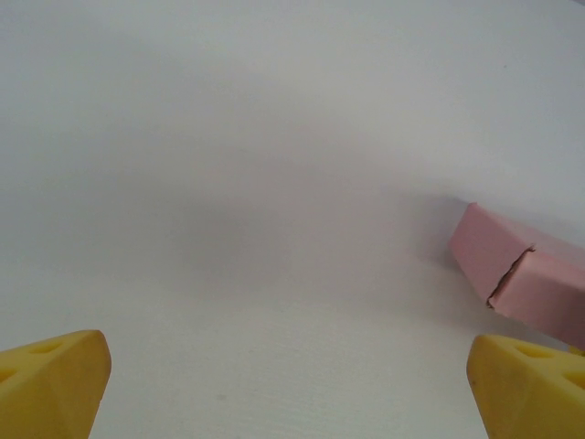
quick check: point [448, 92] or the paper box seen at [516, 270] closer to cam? paper box seen at [516, 270]
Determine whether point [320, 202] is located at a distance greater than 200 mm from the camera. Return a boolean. true
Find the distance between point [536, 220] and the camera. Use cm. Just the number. 33.3
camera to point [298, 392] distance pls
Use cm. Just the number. 23.3
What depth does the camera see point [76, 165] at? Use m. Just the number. 0.238
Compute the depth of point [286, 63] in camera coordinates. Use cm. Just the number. 31.1
